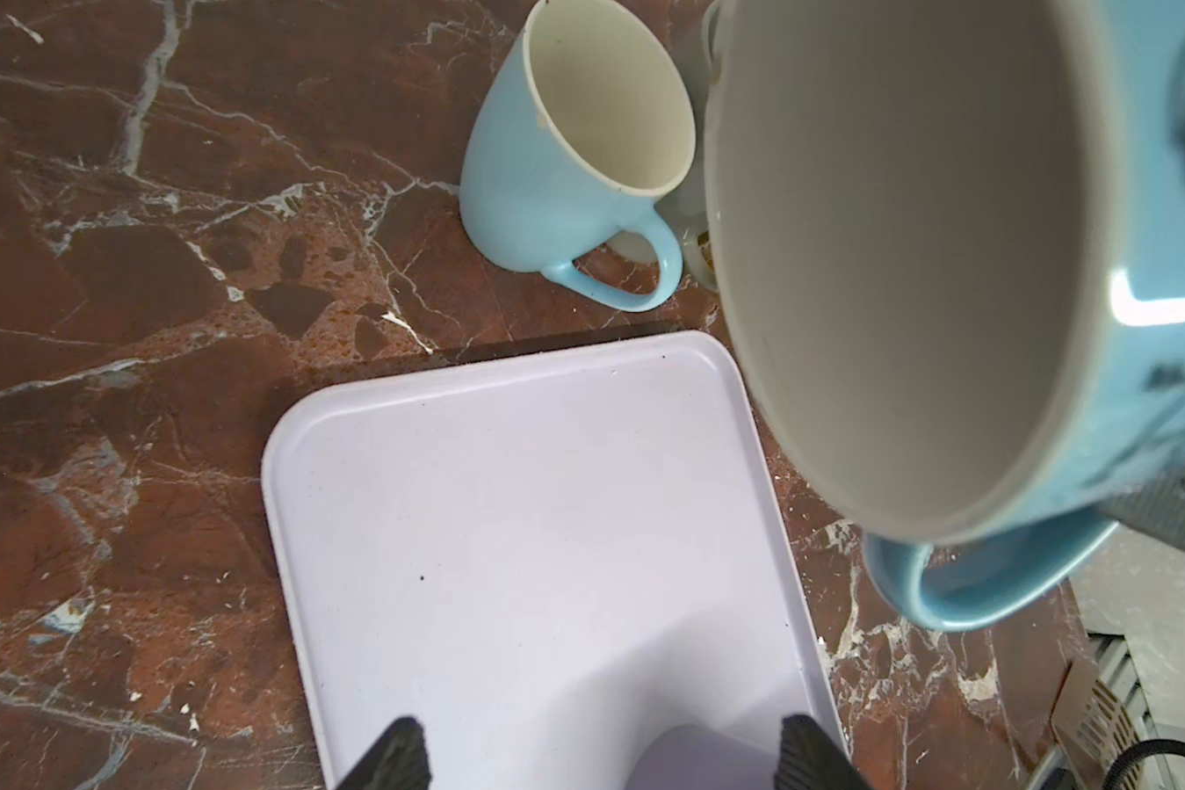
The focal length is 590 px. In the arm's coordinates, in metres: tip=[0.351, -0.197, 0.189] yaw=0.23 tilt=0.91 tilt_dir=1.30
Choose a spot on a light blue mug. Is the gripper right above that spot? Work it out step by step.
Light blue mug: at (567, 152)
Going straight down, the gripper lands at: (364, 670)
Offset right in the image ≈ 0.031 m
Offset up in the image ≈ 0.171 m
Image right, in the arm's axes = (cos(yaw), sin(yaw)) = (cos(0.23), sin(0.23)) = (0.974, 0.228)
Image up, in the arm's axes = (-sin(yaw), cos(yaw)) = (-0.228, 0.974)
Move = offset right × image right + offset up × image up = 0.031 × (0.974, 0.228) + 0.171 × (-0.228, 0.974) = (-0.009, 0.174) m
New position = tip + move = (0.351, -0.197) + (-0.009, 0.174) = (0.342, -0.023) m
Distance to move = √((-0.009)² + 0.174²) = 0.174 m
Lined up (within 0.02 m)? 0.174 ≥ 0.02, so no
